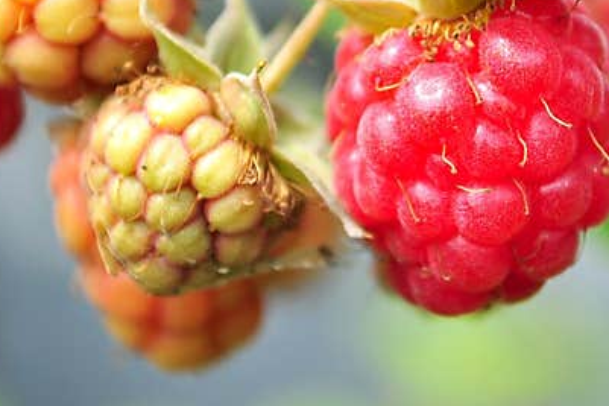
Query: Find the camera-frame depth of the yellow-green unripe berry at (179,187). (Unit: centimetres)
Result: 13.7
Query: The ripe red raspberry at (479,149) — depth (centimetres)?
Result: 13.7
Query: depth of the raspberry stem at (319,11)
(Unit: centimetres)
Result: 14.1
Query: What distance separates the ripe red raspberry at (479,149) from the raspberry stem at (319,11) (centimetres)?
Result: 1.3
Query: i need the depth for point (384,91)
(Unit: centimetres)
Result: 13.9
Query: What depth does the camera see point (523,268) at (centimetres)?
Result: 14.0
